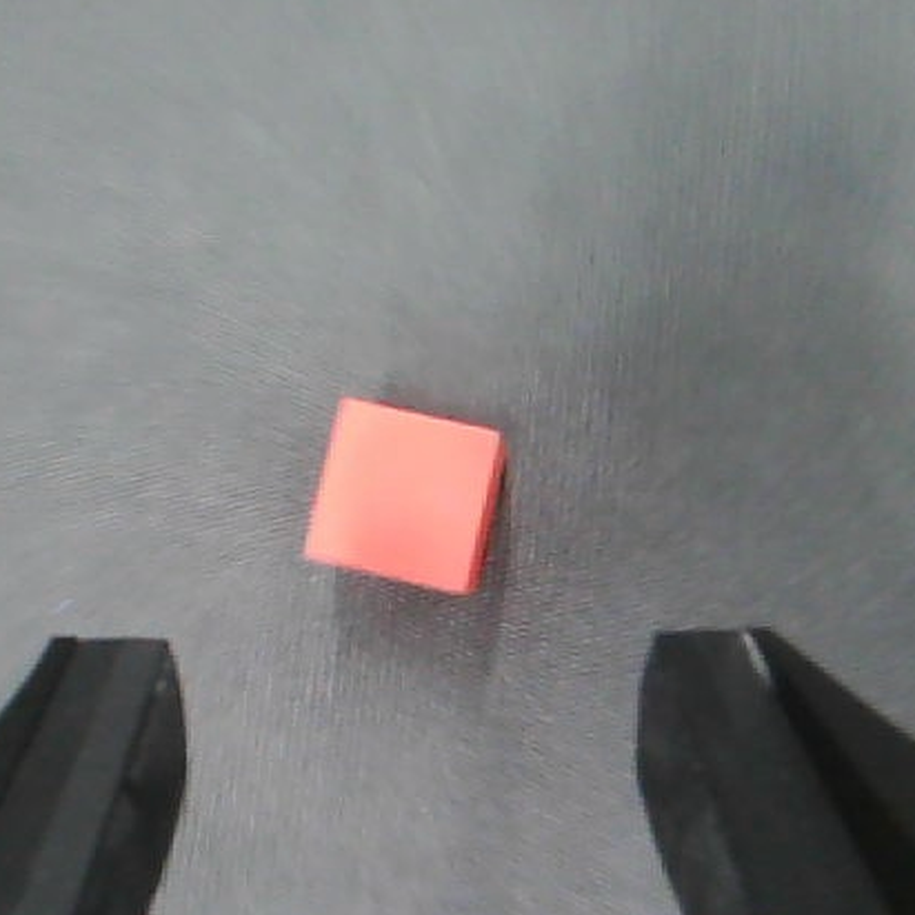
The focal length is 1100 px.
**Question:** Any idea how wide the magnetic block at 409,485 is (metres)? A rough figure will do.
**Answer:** 0.04 metres

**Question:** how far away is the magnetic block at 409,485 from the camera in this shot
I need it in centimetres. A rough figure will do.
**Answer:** 22 centimetres

